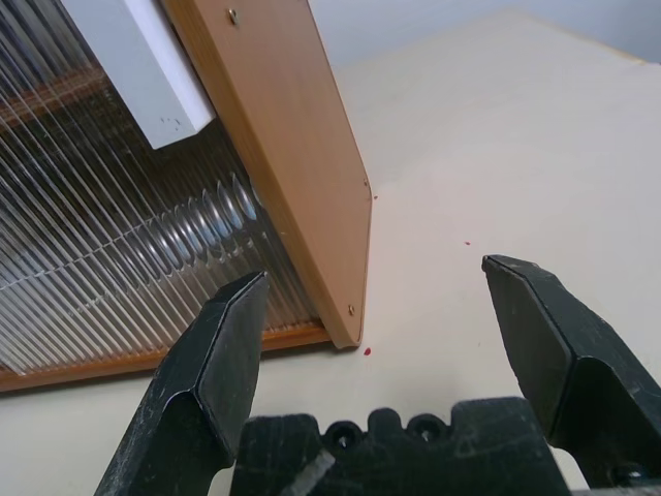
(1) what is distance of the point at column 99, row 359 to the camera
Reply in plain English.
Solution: The point at column 99, row 359 sits 219 millimeters from the camera.
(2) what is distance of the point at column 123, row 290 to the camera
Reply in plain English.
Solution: The point at column 123, row 290 sits 190 millimeters from the camera.
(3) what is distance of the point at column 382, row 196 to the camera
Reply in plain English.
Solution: The point at column 382, row 196 sits 286 millimeters from the camera.
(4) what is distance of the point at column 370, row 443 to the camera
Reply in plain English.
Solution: The point at column 370, row 443 sits 60 millimeters from the camera.
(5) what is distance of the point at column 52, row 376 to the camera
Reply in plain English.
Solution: The point at column 52, row 376 sits 225 millimeters from the camera.
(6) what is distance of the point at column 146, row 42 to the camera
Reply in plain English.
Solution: The point at column 146, row 42 sits 111 millimeters from the camera.
